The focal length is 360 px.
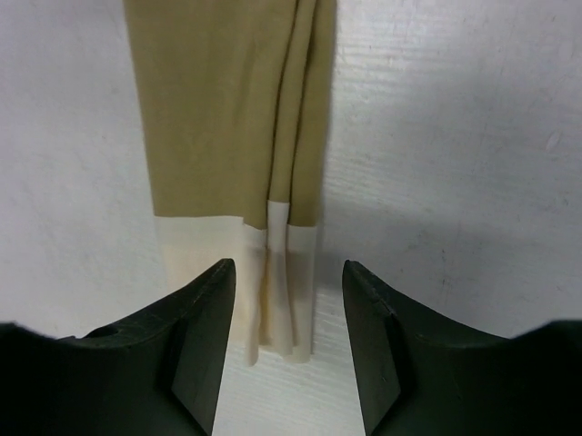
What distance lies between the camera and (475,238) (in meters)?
0.14

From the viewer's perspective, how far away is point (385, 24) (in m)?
0.13

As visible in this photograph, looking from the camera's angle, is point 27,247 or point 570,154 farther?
point 27,247

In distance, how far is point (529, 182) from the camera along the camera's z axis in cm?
12.9

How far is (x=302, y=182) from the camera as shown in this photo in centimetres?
15.2

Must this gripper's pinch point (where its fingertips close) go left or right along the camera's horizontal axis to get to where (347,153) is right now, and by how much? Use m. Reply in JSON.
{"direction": "right", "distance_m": 0.027}

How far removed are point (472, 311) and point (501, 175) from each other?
0.06m

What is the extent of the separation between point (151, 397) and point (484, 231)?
0.13m

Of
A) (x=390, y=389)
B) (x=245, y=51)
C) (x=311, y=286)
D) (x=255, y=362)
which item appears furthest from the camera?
(x=255, y=362)

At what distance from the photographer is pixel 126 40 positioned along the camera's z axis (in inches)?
6.49

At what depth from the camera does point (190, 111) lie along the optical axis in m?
0.16

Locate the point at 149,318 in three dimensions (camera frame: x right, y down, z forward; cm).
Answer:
(-3.3, 2.4, 8.5)

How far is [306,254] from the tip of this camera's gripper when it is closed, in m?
0.02

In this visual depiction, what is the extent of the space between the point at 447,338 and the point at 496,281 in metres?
0.09

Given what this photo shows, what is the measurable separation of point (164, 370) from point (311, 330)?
0.12 m

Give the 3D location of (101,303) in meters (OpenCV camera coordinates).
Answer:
(-0.119, 0.055, 0.226)

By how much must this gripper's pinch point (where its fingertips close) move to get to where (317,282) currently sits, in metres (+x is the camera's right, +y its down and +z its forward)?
(0.016, 0.012, 0.020)

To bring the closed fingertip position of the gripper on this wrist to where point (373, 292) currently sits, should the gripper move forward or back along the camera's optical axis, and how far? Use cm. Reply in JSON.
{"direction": "back", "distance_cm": 4.6}

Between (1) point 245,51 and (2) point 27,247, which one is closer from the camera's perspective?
(1) point 245,51

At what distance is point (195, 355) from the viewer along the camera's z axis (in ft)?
0.29

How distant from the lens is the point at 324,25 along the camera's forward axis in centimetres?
13.3

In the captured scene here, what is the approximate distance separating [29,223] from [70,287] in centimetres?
4.8

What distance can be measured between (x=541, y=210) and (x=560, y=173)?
0.047ft

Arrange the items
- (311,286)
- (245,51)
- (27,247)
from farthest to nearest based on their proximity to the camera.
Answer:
(27,247)
(311,286)
(245,51)

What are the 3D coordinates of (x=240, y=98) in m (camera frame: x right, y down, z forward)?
(-0.020, -0.049, 0.149)

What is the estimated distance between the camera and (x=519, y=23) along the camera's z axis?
0.381ft

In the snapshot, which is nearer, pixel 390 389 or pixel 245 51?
pixel 390 389
